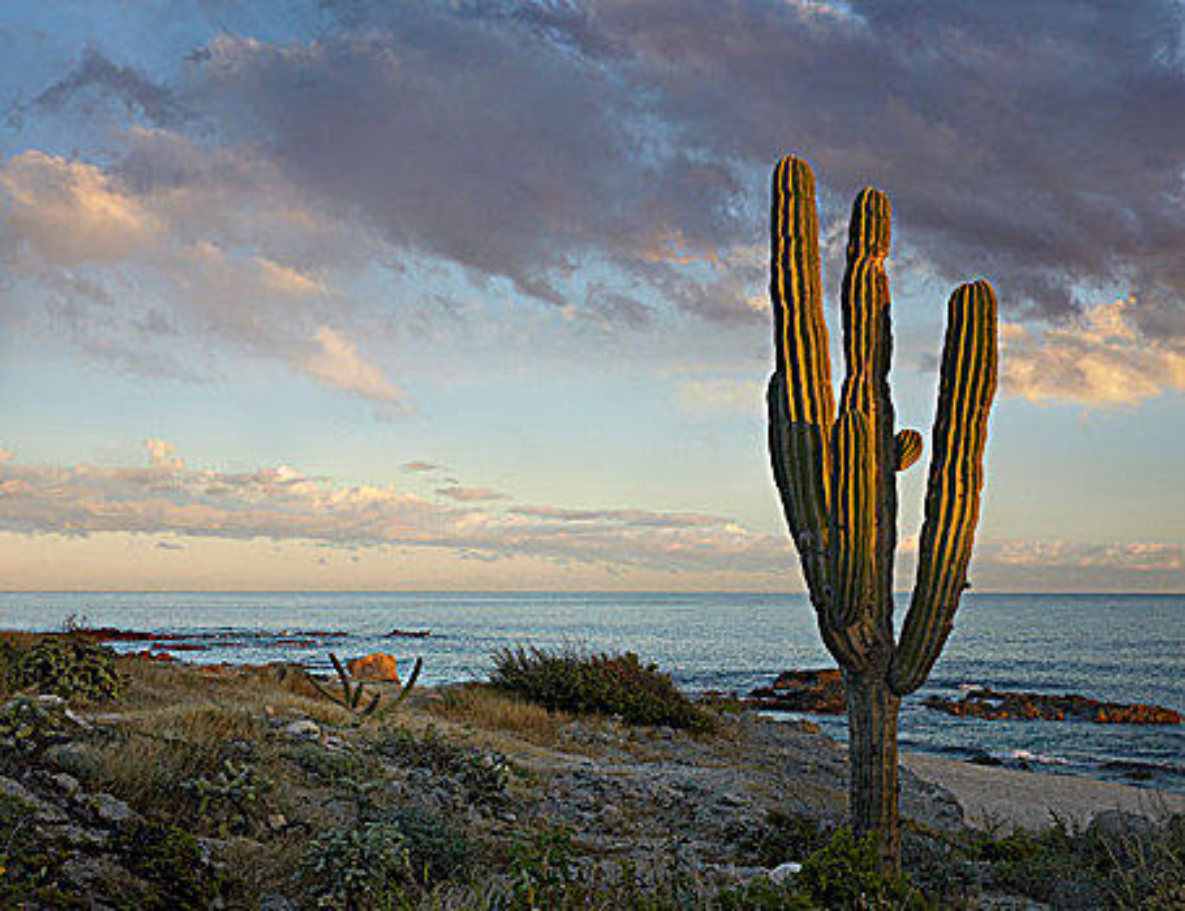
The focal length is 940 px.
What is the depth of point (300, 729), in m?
9.266
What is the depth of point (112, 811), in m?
5.191
